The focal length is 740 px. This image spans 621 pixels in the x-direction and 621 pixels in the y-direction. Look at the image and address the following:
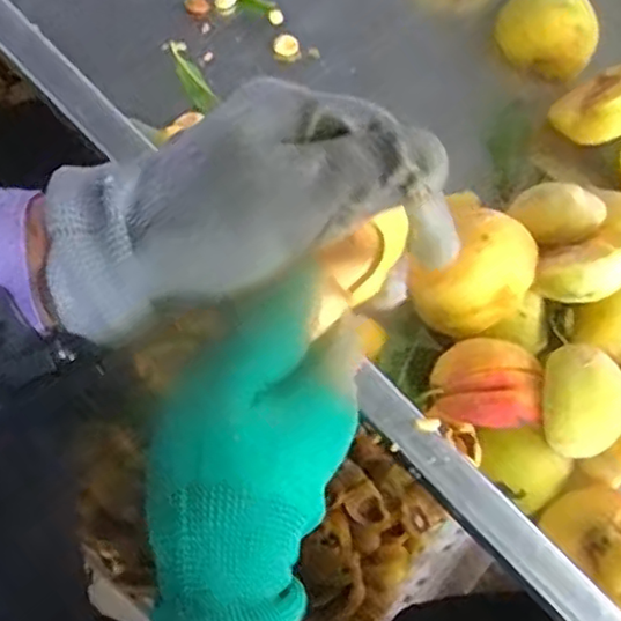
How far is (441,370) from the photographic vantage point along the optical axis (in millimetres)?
385

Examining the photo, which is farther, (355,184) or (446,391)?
(446,391)

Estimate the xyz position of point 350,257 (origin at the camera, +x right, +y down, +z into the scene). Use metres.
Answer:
(0.015, -0.019, 0.282)

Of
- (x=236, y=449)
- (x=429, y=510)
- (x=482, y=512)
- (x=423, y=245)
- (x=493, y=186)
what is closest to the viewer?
(x=236, y=449)

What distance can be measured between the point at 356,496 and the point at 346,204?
41.5 cm

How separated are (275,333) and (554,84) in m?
0.341

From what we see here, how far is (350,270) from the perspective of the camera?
284 millimetres

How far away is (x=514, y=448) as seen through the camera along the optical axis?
38.9 cm

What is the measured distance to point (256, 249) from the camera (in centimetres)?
24.2

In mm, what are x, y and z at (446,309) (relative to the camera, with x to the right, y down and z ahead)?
(71, 0, 400)

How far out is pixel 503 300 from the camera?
0.394 meters

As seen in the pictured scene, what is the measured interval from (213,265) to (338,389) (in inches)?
2.35

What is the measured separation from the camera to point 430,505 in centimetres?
64.6

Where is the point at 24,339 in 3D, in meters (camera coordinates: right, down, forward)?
(-0.106, 0.011, 0.266)

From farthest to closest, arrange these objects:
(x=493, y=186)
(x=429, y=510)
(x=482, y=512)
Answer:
(x=429, y=510)
(x=493, y=186)
(x=482, y=512)

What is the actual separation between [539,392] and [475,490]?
0.058 m

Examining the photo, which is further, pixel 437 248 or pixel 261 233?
pixel 437 248

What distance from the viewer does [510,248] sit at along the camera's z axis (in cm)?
39.2

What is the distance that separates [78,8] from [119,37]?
0.109 ft

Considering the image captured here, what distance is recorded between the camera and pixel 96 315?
0.259m

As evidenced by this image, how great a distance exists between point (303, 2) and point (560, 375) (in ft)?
0.966

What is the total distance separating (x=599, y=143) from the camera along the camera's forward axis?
0.466 m

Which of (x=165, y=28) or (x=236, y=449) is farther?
(x=165, y=28)
